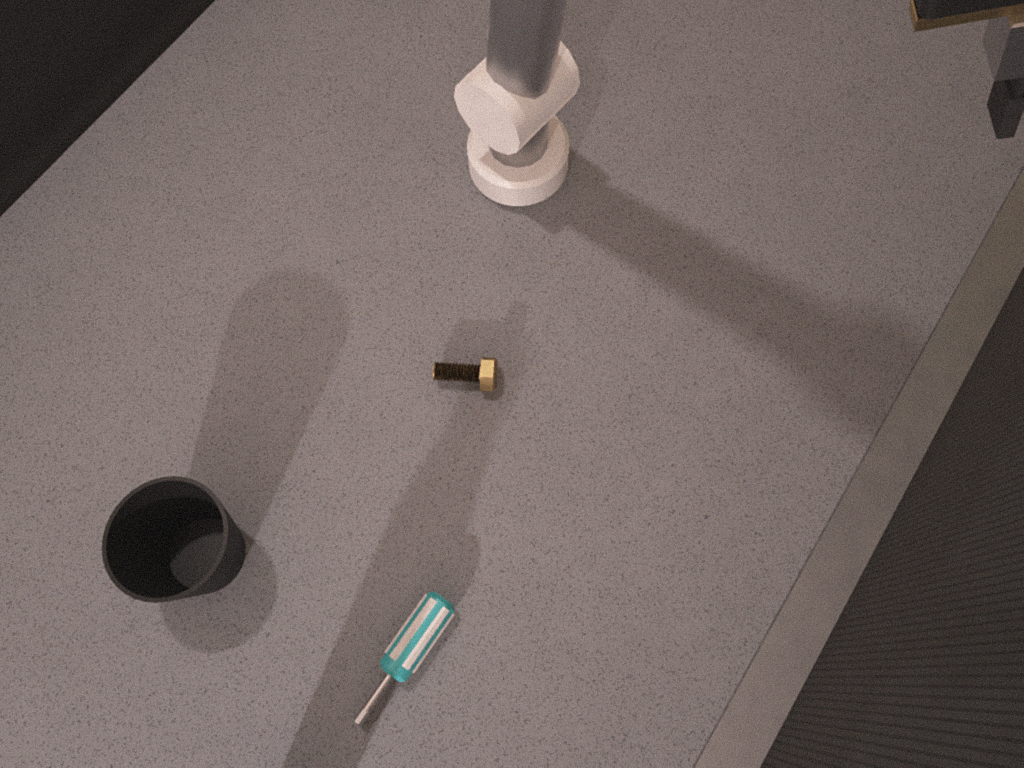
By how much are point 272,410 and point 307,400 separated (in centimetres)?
2.9

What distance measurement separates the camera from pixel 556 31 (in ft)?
1.829

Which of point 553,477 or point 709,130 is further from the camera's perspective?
point 709,130

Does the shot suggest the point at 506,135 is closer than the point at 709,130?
Yes

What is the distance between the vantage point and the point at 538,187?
0.703 metres

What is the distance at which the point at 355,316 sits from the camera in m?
0.696

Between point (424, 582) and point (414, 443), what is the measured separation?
0.109m

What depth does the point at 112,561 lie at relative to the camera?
55.9 cm

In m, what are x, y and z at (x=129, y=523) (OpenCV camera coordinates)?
(-0.268, 0.098, 0.580)

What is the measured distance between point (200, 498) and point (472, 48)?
1.581 ft

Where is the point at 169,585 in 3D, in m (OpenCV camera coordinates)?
(-0.249, 0.146, 0.601)

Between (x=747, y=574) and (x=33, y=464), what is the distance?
0.562 metres

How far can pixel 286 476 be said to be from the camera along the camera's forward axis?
651 mm

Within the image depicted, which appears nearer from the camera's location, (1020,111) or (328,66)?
(1020,111)

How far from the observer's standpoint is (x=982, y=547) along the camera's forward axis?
105.8 cm

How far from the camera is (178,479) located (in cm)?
57.2

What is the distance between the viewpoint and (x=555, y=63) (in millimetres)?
606

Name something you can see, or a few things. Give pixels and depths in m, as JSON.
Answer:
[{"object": "screwdriver", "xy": [410, 645], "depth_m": 0.583}, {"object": "bolt", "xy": [469, 373], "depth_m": 0.657}]
